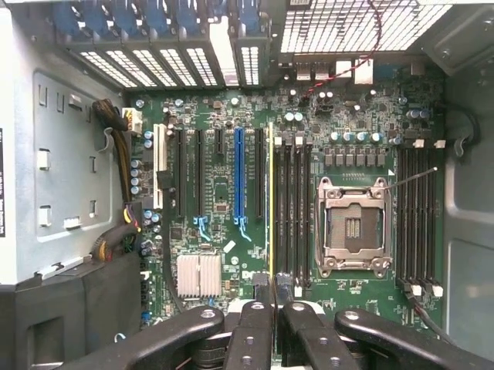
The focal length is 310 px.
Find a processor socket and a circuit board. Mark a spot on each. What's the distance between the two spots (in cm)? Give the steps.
Processor socket: pixel (353, 215), depth ≈ 30.9 cm
Circuit board: pixel (275, 142), depth ≈ 29.7 cm
Offset in the image plane ≈ 10.9 cm
Depth offset = 30.9 - 29.7 = 1.2 cm
Total distance = sqrt(offset in the image plane^2 + depth offset^2) = sqrt(10.9^2 + 1.2^2) = 11.0 cm
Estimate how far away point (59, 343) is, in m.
0.196
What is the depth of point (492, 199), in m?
0.250
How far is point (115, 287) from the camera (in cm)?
24.9
